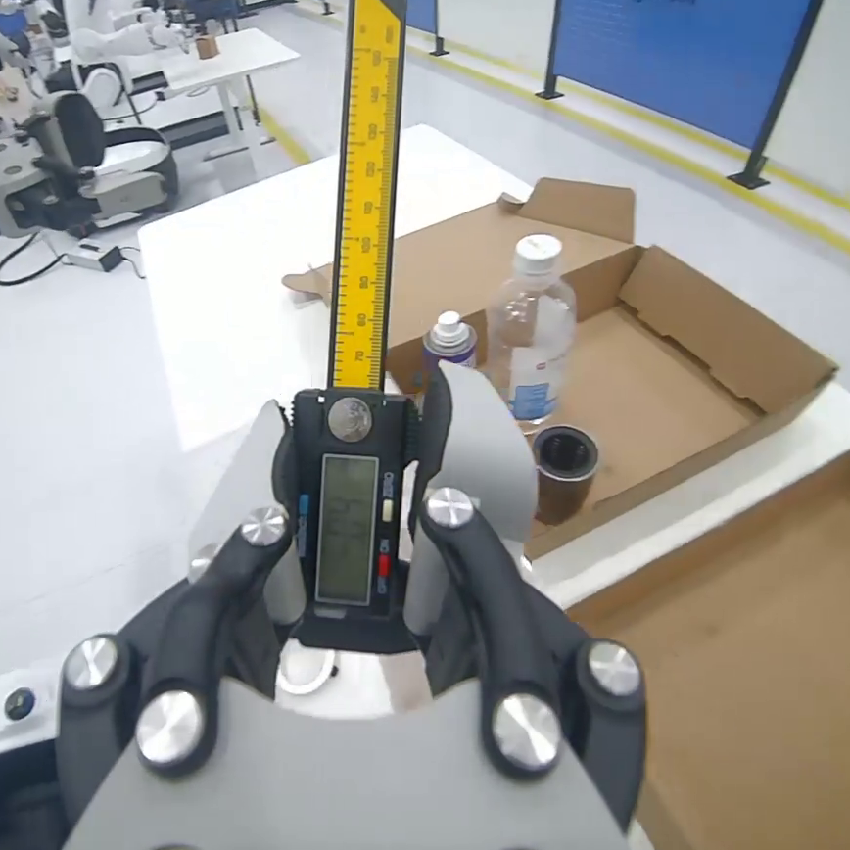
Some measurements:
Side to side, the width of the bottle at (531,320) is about 2.5 inches.
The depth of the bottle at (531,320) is 13.3 inches.
